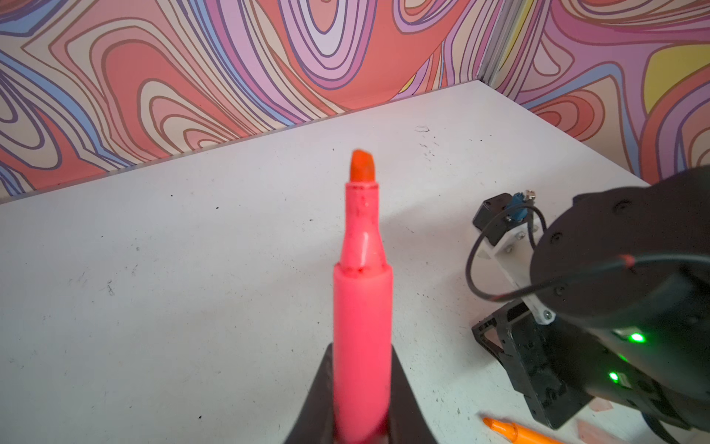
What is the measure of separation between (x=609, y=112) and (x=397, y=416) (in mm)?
704

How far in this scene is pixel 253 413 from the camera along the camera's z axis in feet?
0.745

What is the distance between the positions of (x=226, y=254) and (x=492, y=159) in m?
0.464

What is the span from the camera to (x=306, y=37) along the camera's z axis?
444 mm

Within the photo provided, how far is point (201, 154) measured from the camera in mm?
440

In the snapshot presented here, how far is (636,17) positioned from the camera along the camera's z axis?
0.431m

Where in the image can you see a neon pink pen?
(361, 307)

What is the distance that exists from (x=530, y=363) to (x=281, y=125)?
526 millimetres

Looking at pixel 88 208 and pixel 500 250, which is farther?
pixel 88 208

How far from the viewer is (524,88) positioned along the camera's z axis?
62.8 cm

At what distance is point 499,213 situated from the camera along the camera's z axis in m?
0.200

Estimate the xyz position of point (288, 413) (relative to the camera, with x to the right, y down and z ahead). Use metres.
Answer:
(-0.064, 0.167, 0.227)

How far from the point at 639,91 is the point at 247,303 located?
732 mm

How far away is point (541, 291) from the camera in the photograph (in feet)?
0.379

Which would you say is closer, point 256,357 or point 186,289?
point 256,357

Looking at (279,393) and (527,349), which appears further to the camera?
(279,393)

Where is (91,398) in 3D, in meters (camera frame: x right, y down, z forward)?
(-0.245, 0.156, 0.229)

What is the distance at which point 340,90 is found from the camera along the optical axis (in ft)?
1.759
